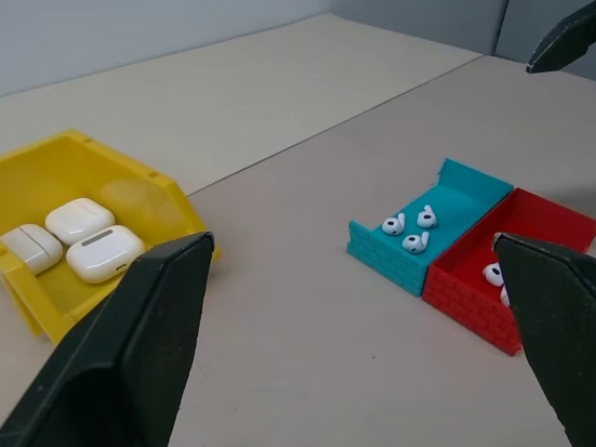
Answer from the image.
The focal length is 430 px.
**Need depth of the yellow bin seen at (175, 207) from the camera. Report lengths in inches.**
11.2 in

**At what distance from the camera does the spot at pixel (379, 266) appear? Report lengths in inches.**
12.3 in

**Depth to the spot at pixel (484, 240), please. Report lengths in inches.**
13.2 in

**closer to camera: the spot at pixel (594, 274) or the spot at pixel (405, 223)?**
the spot at pixel (594, 274)

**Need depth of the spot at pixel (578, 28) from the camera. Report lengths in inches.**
10.1 in

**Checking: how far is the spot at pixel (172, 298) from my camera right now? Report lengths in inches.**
3.0 in

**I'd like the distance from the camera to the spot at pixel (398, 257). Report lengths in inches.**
11.6 in

